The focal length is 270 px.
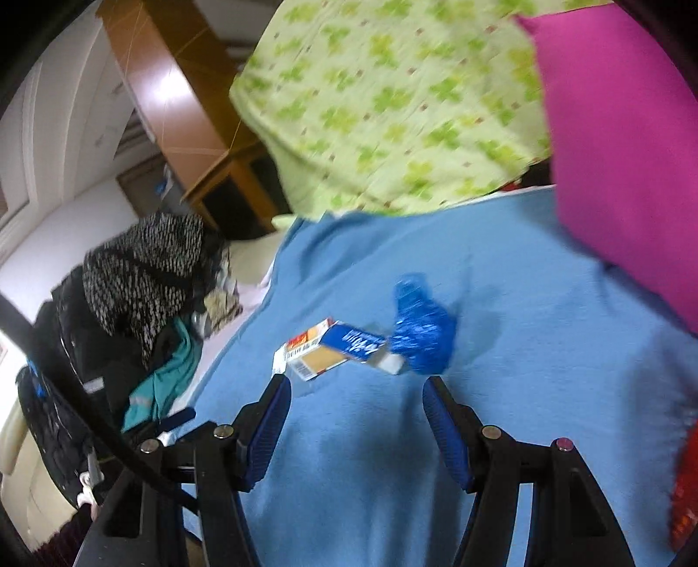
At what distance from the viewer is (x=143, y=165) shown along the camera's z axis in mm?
2933

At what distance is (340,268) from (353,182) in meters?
0.372

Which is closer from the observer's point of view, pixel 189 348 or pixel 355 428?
pixel 355 428

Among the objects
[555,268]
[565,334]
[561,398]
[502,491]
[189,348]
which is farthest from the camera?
[189,348]

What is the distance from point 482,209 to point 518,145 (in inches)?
11.78

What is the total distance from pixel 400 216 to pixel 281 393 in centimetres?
64.7

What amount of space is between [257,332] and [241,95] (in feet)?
3.336

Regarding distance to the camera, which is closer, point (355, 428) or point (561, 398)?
point (561, 398)

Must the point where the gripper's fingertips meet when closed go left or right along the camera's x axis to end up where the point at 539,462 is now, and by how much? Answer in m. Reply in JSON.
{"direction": "right", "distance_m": 0.061}

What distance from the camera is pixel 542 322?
0.790 ft

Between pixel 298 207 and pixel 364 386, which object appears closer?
pixel 364 386

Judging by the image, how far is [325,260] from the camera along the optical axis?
0.631 metres

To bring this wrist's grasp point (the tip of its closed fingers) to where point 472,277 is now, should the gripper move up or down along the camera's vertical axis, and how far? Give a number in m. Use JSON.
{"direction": "up", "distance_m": 0.080}

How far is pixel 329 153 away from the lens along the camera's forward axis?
2.576ft

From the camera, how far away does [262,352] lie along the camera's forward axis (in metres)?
0.488

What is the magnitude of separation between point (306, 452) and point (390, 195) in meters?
0.721

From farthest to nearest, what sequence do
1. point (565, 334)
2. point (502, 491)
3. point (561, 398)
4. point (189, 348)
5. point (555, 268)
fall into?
1. point (189, 348)
2. point (555, 268)
3. point (565, 334)
4. point (561, 398)
5. point (502, 491)

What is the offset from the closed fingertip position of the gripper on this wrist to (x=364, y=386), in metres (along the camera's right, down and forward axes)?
(0.012, 0.060, 0.185)

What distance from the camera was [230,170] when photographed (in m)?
0.886

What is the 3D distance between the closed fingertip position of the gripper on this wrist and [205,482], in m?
0.087

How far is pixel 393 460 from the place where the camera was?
0.222 metres

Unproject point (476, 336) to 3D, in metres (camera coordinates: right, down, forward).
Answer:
(0.139, 0.034, 0.279)

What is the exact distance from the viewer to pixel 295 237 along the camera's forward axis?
0.690m

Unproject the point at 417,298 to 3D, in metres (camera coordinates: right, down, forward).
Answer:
(0.067, -0.009, 0.275)

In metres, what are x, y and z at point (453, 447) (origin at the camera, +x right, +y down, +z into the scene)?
(0.034, 0.048, 0.077)

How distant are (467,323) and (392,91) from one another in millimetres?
821

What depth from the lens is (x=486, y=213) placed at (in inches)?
19.76
